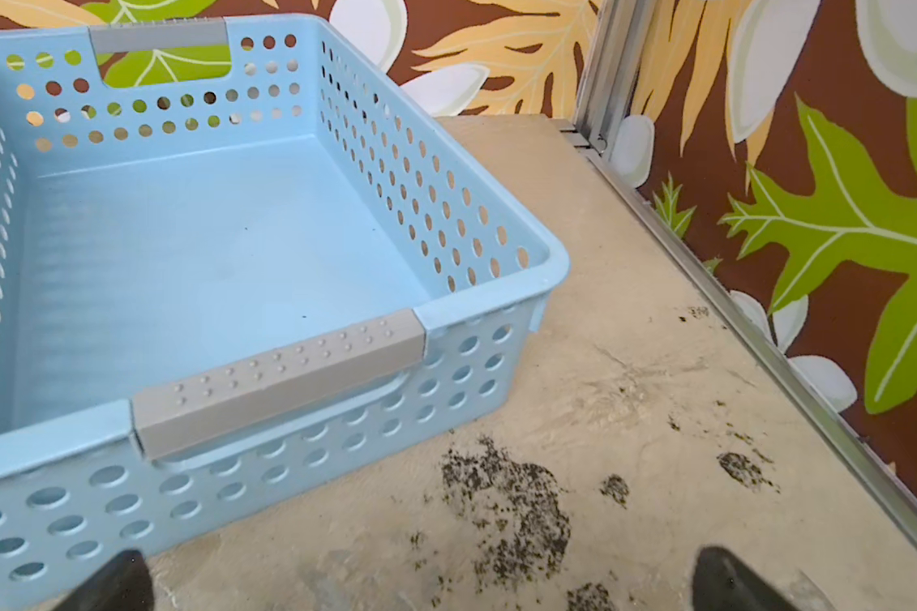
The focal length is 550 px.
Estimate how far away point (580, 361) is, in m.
0.273
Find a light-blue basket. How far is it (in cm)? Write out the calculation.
Position in the image: (143, 245)
Opposite edges: (48, 597), (326, 24)
Size in the image = √((326 - 48)² + (597 - 24)²) = 637 px
True size ≈ 32.7 cm
Distance = focal length · true size / size in the image = 550 · 32.7 / 637 = 28.2 cm
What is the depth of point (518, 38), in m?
0.487
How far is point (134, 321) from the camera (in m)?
0.264
